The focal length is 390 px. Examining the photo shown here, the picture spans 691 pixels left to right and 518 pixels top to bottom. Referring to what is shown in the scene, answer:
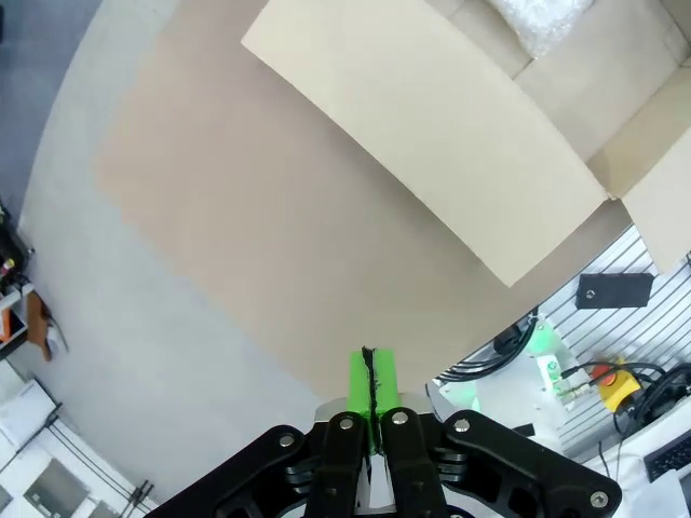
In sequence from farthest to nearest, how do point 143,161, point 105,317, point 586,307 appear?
point 105,317, point 586,307, point 143,161

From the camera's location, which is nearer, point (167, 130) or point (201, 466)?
point (167, 130)

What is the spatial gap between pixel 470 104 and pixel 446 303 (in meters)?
0.264

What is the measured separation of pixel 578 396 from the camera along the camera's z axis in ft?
1.882

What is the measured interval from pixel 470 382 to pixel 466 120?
1.728 feet

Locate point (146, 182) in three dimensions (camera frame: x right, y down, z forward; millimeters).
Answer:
(-278, -114, 500)

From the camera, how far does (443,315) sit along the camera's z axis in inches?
19.07

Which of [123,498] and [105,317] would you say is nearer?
[105,317]

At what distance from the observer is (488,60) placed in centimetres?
27.5

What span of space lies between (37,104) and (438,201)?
2193 millimetres

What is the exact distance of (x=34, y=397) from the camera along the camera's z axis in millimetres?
2355

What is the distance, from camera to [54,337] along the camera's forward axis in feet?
6.925

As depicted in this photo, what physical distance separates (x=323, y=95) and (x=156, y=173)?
30.3 cm

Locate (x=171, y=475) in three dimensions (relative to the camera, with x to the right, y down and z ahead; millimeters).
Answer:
(-1299, 1616, 2463)

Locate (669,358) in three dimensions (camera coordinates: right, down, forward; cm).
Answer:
(67.4, 19.8, 58.0)

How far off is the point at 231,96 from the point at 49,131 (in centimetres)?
181.8

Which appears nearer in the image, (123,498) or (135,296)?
(135,296)

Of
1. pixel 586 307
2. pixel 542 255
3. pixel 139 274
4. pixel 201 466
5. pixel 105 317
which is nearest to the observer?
pixel 542 255

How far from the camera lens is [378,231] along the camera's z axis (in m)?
0.459

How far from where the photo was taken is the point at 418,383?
53.5 cm

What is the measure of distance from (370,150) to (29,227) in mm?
2420

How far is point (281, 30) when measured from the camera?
11.56 inches

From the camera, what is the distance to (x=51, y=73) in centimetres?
139.8
